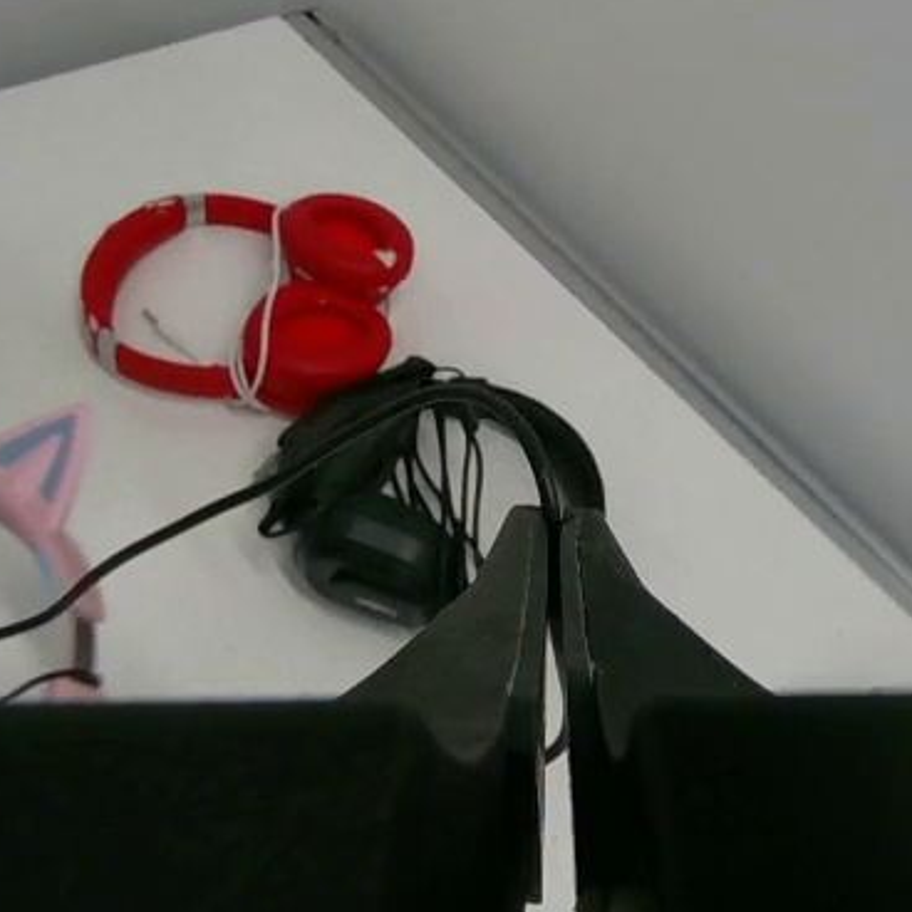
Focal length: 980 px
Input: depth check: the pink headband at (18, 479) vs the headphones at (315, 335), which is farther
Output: The headphones, it's more distant.
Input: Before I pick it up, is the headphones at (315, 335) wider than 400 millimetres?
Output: nope
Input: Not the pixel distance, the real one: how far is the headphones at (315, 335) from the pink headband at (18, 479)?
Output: approx 24.6 centimetres
